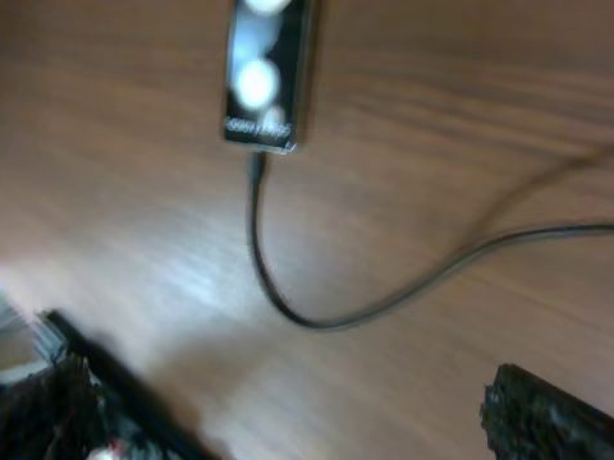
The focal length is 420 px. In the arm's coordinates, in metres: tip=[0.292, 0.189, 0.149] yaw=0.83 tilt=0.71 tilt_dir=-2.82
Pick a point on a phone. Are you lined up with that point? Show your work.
Phone: at (267, 44)
Going straight down, the gripper lands at: (474, 269)
Error right in the picture ≈ -0.140 m
Error up in the picture ≈ 0.141 m
Picture right, in the arm's axes = (cos(yaw), sin(yaw)) = (cos(0.83), sin(0.83)) = (0.675, 0.738)
Picture up, in the arm's axes = (-sin(yaw), cos(yaw)) = (-0.738, 0.675)
Move = error right × picture right + error up × picture up = -0.140 × (0.675, 0.738) + 0.141 × (-0.738, 0.675) = (-0.199, -0.008) m
New position = tip + move = (0.292, 0.189) + (-0.199, -0.008) = (0.093, 0.181) m
Distance to move = √((-0.199)² + (-0.008)²) = 0.199 m
Lined up (within 0.02 m)? 0.199 ≥ 0.02, so no
